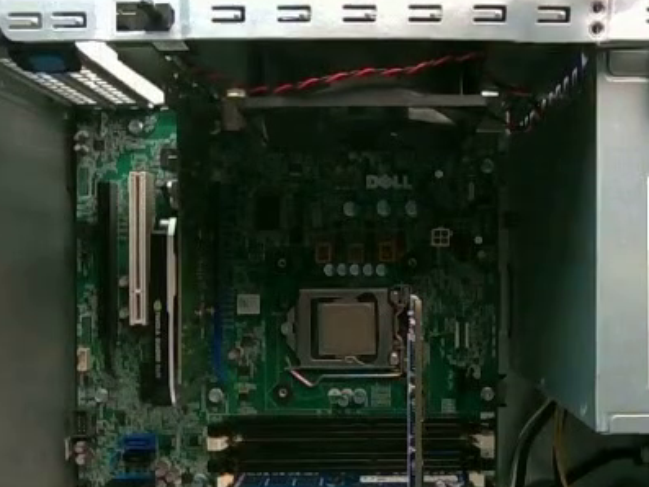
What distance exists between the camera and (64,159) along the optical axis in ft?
1.258

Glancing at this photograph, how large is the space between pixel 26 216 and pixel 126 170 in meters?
0.063

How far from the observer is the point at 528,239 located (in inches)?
13.27

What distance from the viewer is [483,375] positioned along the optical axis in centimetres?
36.8

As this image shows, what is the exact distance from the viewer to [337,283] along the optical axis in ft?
1.227

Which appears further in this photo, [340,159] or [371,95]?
[340,159]

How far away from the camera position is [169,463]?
377 millimetres

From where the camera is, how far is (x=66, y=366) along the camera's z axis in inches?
14.79

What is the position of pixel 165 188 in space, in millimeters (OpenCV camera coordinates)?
(-89, -31, 376)

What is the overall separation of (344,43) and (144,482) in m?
0.268

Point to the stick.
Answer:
(414, 394)

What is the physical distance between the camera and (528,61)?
255 mm

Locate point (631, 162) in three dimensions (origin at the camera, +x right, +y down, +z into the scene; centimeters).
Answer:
(11.1, -2.9, 22.7)

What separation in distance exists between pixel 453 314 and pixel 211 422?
0.153m

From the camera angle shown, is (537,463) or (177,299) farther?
(537,463)

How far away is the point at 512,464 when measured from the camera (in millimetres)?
361
